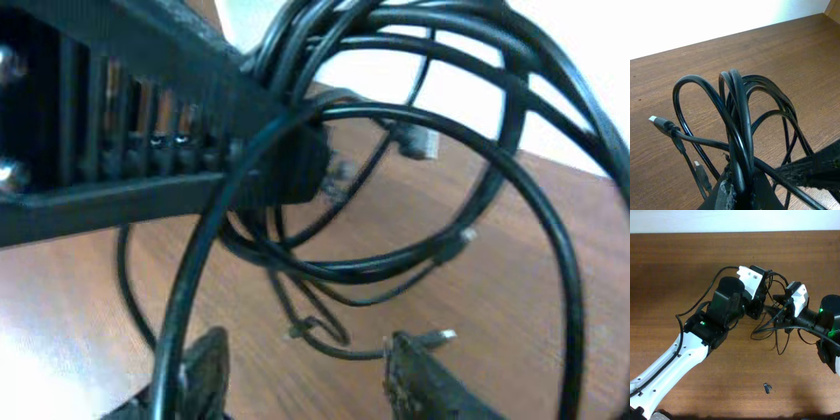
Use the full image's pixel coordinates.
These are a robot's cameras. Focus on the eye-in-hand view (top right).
How far away from the viewer does the spot at (704, 121) sit? Answer: 384 mm.
Work out how far the spot at (652, 170) is from the camera's viewpoint. Answer: 316 mm.
Along the viewing direction, how far away is the spot at (751, 61)? Answer: 516 mm.
Tell me which of the spot at (801, 105) and the spot at (654, 196) is more distant from the lens. Answer: The spot at (801, 105).
